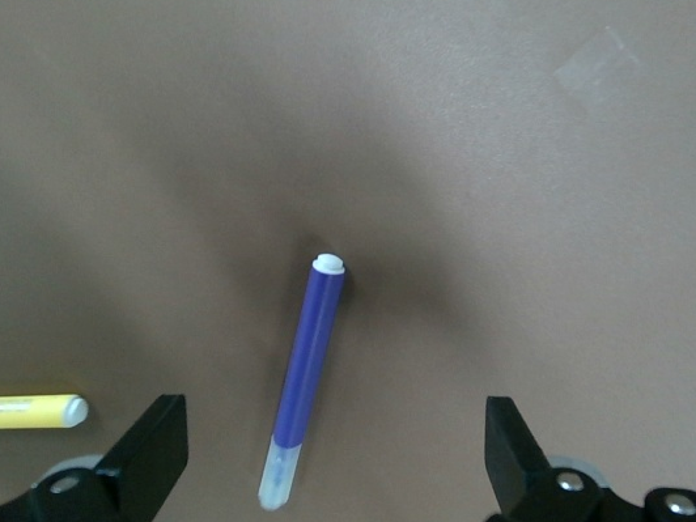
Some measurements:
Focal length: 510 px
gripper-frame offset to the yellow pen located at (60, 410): left 14.3 centimeters, down 4.2 centimeters, forward 8.2 centimeters
